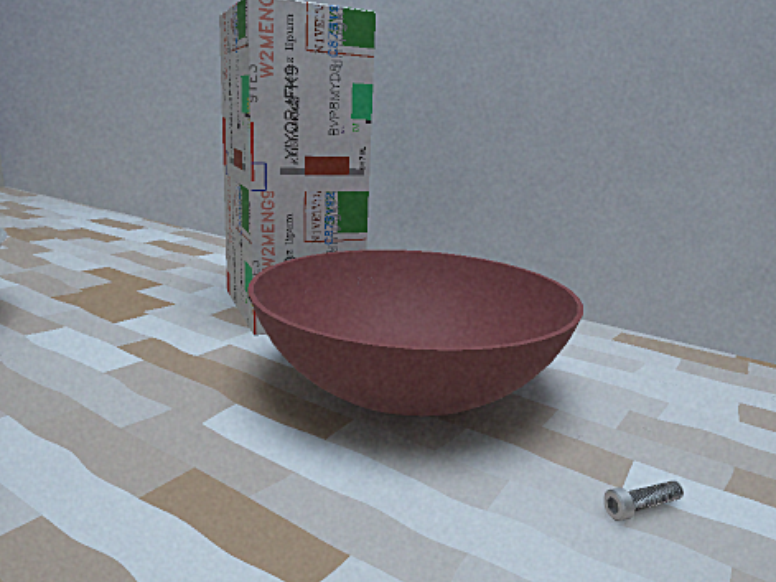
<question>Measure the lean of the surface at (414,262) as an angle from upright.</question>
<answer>approximately 19 degrees</answer>
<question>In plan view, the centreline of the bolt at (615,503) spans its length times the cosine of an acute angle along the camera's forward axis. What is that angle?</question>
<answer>approximately 68 degrees</answer>
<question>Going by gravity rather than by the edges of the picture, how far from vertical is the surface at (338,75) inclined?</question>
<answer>approximately 0 degrees</answer>
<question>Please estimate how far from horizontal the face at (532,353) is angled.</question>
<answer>approximately 70 degrees</answer>
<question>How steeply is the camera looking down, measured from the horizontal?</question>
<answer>approximately 17 degrees</answer>
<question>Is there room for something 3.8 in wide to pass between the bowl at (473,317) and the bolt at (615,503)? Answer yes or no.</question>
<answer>no</answer>
